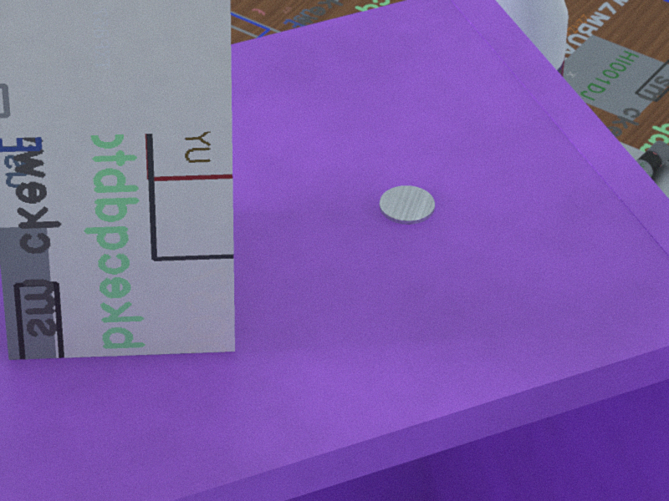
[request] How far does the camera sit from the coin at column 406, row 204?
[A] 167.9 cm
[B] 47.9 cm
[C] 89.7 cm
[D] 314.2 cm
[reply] C
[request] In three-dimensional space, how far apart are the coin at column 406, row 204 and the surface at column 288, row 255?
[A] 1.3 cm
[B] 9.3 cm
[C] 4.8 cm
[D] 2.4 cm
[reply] C
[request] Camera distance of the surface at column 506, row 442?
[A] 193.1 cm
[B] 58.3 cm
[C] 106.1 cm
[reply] C
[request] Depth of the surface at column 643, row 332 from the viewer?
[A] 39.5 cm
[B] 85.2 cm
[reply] B
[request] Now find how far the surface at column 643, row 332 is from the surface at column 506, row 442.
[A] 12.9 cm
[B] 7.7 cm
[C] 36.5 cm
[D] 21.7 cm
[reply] D
